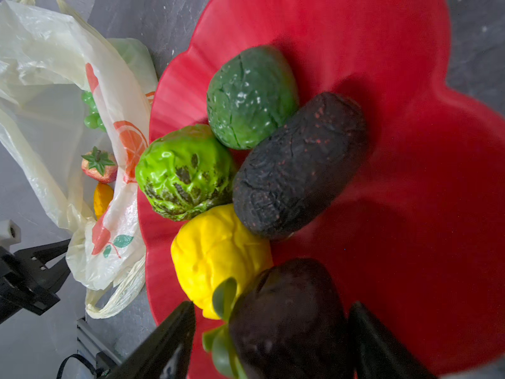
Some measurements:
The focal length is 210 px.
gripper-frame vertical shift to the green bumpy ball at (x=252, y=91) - Up by 8.0 cm
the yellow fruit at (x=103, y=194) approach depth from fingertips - 26.8 cm
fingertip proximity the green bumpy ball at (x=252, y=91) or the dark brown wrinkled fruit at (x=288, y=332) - The dark brown wrinkled fruit
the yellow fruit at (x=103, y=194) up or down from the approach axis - Down
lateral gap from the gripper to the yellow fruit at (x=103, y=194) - Left by 29.0 cm
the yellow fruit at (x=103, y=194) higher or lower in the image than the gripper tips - Higher
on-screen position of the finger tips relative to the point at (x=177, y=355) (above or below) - Above
